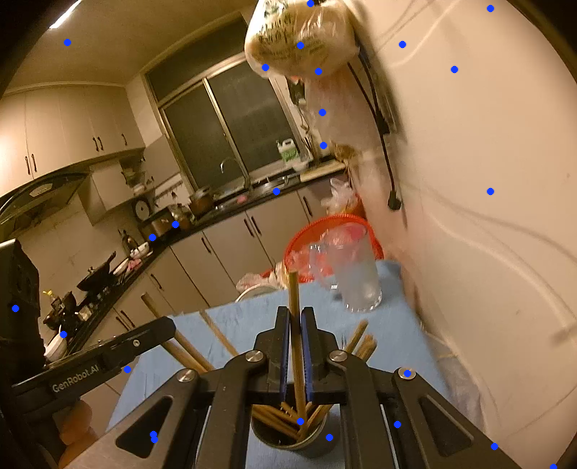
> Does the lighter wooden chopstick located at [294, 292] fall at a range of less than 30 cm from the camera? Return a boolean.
true
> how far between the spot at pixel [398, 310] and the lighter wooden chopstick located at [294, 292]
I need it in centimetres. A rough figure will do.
31 cm
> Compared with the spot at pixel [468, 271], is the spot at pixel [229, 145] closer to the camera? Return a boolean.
false
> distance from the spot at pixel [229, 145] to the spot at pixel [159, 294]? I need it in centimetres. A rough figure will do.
138 cm
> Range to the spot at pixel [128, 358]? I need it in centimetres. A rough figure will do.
10 cm
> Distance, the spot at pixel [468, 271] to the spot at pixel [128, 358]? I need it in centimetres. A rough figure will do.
43 cm
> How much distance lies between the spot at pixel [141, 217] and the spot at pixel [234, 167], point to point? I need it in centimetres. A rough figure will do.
103 cm
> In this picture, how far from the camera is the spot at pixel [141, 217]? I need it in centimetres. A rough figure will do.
176 cm
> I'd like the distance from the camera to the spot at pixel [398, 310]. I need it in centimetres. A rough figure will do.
36 cm
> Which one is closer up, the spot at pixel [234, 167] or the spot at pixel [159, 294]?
the spot at pixel [159, 294]
